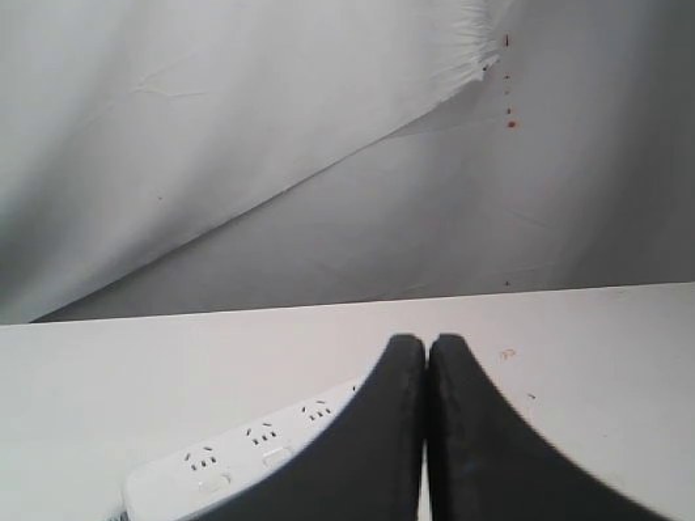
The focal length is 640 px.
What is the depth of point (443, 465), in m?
0.085
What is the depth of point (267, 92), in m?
0.893
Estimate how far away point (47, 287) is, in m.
1.024
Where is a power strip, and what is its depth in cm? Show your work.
Pixel: (234, 464)
Edges: (129, 520), (330, 389)
Apparent size = √((330 − 129)² + (520 − 389)²) = 240 px
Real size ≈ 16.2 cm
Depth = focal length × real size / apparent size = 640 × 16.2 / 240 = 43.2 cm
